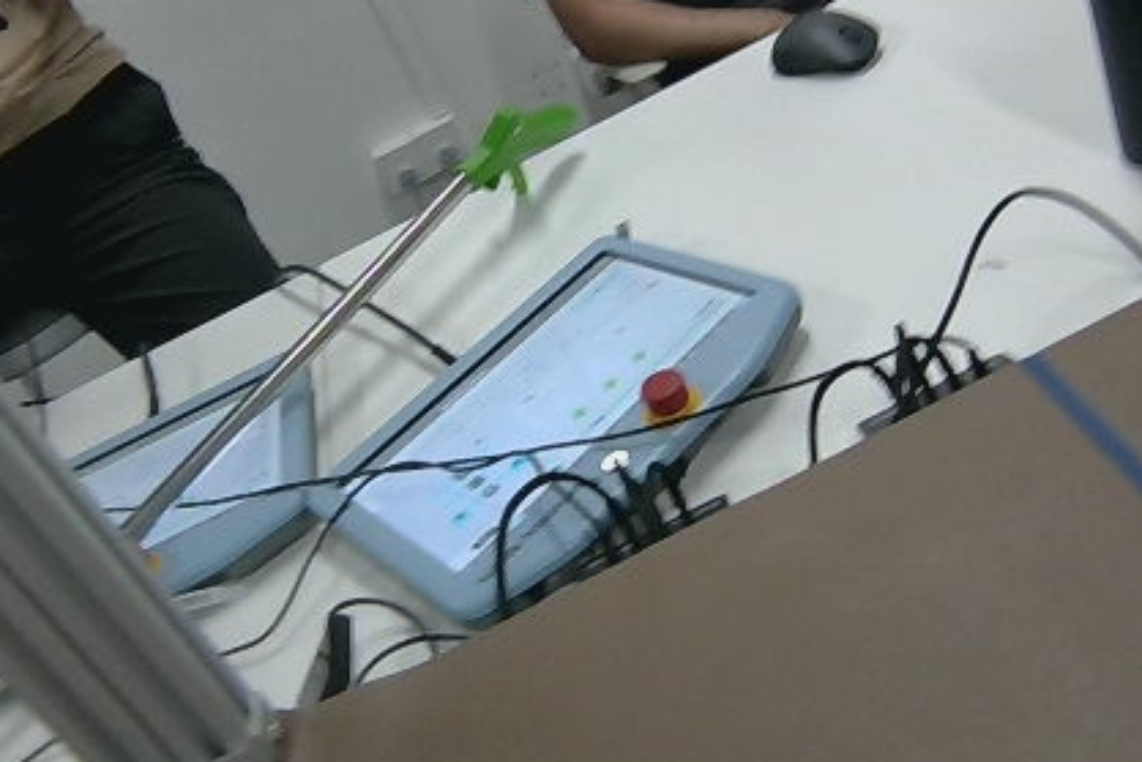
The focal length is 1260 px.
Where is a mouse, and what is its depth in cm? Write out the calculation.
Pixel: (820, 42)
Opposite edges: (774, 42), (878, 42)
Size in the image = 878 - 774 = 104 px
Real size ≈ 9.4 cm
Depth = focal length · real size / size in the image = 1260 · 9.4 / 104 = 113.9 cm
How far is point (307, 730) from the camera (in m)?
0.552
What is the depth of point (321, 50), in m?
2.345
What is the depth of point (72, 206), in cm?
147.6
